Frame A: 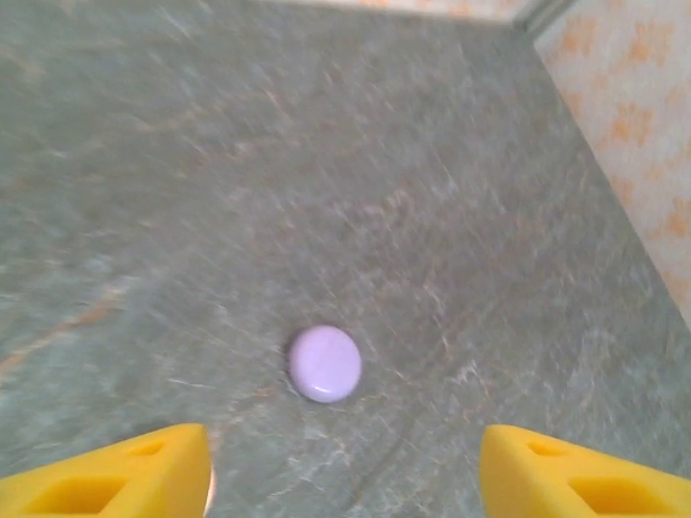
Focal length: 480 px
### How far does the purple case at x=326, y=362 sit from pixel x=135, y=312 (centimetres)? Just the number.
11.9

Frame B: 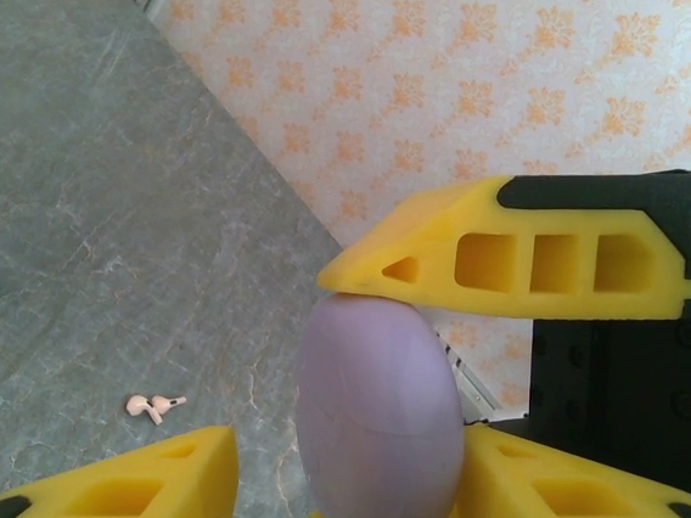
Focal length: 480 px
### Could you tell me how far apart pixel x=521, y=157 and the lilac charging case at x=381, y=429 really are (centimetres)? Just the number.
66.7

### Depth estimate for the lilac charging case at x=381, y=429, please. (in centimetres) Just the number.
7.3

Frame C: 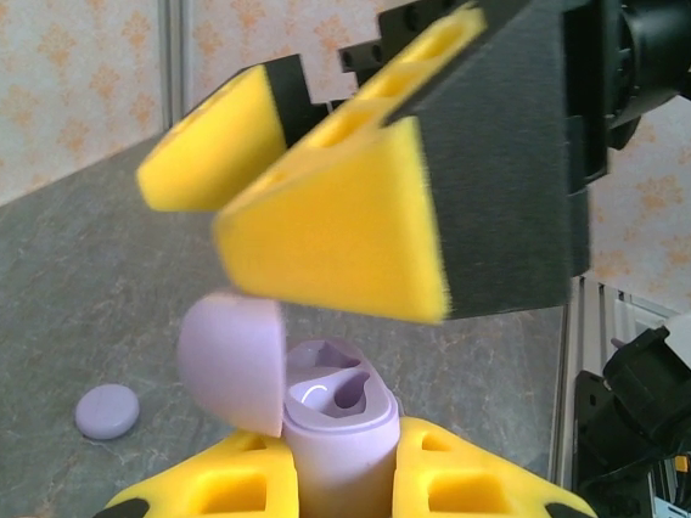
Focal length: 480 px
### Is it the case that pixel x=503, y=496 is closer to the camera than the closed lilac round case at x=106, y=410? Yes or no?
yes

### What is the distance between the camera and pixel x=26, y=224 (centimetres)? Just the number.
57.9

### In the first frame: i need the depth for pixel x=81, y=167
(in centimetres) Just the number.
29.6

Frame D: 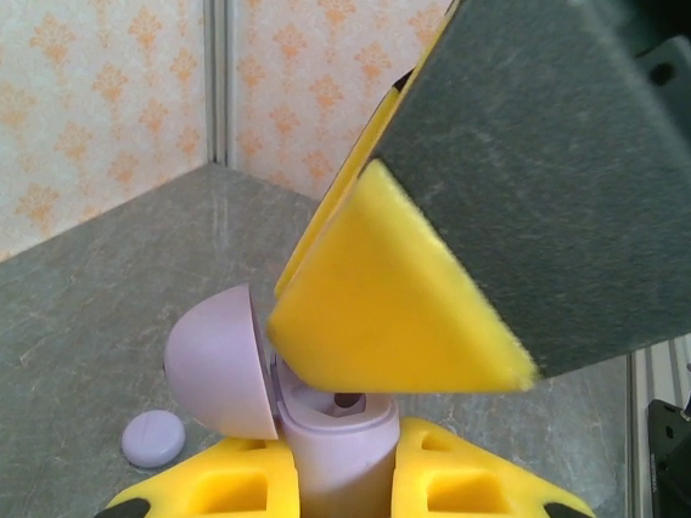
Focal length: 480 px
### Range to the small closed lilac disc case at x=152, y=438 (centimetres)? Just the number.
38.0

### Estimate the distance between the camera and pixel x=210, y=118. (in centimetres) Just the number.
84.6

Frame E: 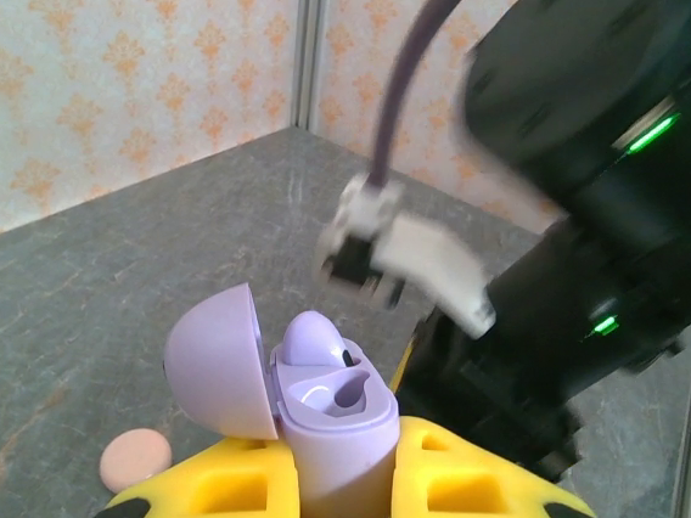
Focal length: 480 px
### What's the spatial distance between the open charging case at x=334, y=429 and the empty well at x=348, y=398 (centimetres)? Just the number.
1.6

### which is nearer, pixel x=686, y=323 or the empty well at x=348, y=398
empty well at x=348, y=398

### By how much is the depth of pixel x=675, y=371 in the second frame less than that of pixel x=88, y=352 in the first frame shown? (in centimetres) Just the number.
15.0

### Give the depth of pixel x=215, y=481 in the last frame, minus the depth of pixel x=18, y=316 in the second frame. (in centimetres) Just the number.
-30.1

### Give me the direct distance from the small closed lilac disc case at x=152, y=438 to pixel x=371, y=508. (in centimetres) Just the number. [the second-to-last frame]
36.0

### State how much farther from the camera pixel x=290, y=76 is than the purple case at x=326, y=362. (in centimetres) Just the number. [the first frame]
11.1

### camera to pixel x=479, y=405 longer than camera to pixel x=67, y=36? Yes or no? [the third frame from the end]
no

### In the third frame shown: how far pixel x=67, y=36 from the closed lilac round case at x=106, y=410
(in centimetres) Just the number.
51.0

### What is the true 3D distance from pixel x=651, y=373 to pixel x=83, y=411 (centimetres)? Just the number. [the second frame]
38.3

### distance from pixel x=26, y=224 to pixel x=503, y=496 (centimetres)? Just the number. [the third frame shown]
66.6

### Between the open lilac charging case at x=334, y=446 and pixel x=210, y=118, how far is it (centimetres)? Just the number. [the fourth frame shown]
85.5

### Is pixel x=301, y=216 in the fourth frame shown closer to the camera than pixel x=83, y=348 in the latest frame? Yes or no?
no

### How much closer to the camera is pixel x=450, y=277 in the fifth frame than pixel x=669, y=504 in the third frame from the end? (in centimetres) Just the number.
26.9

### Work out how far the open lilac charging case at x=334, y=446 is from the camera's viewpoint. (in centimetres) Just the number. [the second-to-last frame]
7.2

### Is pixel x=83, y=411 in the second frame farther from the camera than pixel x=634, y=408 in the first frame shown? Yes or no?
no

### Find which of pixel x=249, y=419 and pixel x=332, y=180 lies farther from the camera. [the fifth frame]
pixel x=332, y=180

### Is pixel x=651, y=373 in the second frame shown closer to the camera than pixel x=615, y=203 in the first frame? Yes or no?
yes

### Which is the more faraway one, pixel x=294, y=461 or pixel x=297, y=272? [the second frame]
pixel x=297, y=272

